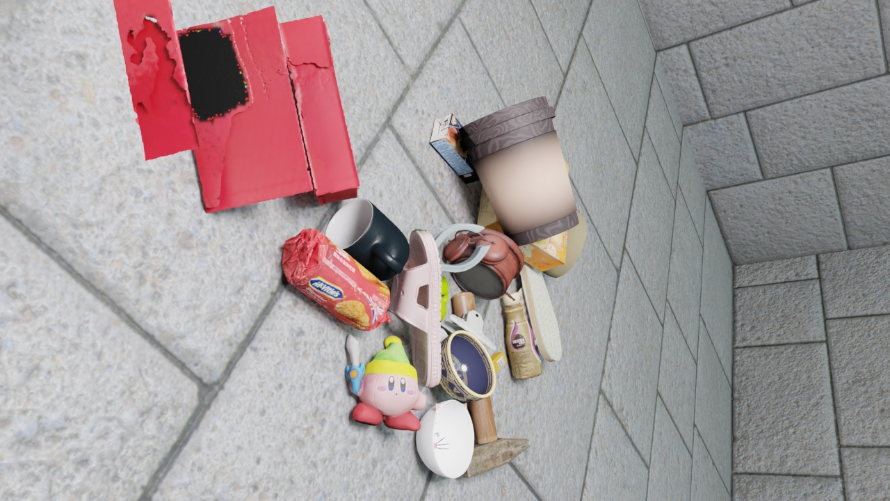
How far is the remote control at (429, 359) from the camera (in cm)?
102.5
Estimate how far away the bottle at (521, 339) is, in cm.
124.3
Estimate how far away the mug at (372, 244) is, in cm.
87.6
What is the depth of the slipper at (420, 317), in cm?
94.0
